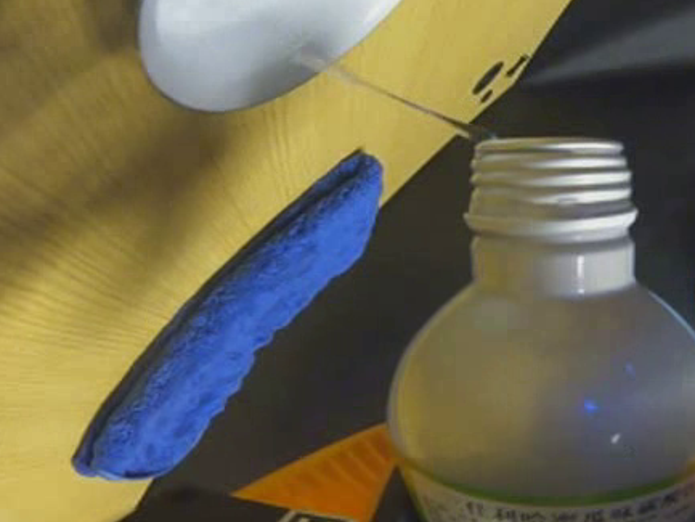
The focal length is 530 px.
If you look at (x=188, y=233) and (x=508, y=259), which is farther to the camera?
(x=188, y=233)

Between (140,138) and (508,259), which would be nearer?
(508,259)

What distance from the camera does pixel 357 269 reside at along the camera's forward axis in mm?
542

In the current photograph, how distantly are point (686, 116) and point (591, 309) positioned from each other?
0.451 metres

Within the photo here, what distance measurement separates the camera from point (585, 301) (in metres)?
0.079

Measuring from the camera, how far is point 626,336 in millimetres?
74

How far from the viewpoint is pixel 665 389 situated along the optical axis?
69 mm

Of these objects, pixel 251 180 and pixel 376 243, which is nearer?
pixel 251 180

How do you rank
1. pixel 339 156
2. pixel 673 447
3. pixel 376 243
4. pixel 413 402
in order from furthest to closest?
pixel 376 243, pixel 339 156, pixel 413 402, pixel 673 447

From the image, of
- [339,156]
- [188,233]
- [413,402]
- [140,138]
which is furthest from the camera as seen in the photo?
[339,156]

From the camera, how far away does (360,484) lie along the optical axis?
0.106m

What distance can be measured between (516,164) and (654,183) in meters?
0.415

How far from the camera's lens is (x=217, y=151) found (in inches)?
9.72

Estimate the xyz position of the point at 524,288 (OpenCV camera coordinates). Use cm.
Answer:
(3.0, 0.6, 8.4)

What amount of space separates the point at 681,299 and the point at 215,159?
0.407 metres

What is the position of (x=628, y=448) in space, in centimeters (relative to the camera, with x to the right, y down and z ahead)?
(4.1, 3.5, 6.7)

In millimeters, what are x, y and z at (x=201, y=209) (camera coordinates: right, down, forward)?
(-84, -29, 275)

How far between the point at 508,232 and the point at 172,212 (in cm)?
20.7

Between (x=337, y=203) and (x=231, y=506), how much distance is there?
0.992 ft

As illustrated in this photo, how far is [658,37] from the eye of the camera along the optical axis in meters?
0.406

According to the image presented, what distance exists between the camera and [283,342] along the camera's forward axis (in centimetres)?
50.8

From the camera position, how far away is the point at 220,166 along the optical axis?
0.855 feet

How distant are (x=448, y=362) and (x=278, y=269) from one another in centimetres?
27.9
